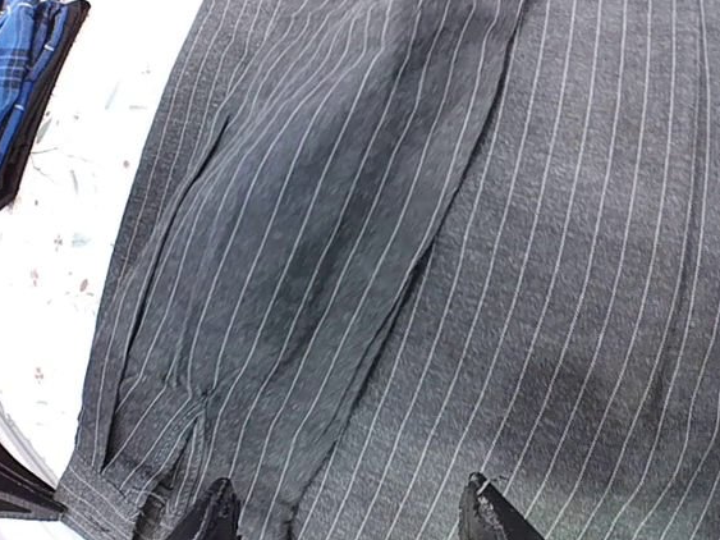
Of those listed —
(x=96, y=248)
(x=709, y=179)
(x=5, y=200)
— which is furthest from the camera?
(x=5, y=200)

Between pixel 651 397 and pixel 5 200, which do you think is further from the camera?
pixel 5 200

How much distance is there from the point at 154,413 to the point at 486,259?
0.570 ft

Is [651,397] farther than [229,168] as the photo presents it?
No

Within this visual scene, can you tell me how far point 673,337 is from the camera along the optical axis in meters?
0.130

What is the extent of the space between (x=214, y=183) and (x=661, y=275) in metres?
0.190

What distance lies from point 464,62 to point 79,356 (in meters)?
0.282

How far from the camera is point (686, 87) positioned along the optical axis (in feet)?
0.439

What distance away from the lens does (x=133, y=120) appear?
0.249 m

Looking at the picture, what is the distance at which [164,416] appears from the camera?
19.5 cm

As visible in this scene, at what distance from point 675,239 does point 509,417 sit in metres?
0.092

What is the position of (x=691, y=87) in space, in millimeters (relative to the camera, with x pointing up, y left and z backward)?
(75, -137, -133)

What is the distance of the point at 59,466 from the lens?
24.6 centimetres

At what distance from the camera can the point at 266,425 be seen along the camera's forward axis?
0.582 ft

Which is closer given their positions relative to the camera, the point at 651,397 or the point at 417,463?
the point at 651,397

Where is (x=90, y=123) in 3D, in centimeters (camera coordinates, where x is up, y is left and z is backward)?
(11.1, 20.1, -27.1)

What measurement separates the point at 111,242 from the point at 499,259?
0.223 meters

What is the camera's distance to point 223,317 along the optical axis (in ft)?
0.600

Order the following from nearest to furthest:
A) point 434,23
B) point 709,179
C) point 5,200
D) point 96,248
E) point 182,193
point 709,179 → point 434,23 → point 182,193 → point 96,248 → point 5,200

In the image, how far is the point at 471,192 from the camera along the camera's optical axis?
0.162 m

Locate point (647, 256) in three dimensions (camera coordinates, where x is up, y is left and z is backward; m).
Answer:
(0.005, -0.106, -0.137)

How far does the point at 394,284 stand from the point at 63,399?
250 millimetres

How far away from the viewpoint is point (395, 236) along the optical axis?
168 millimetres
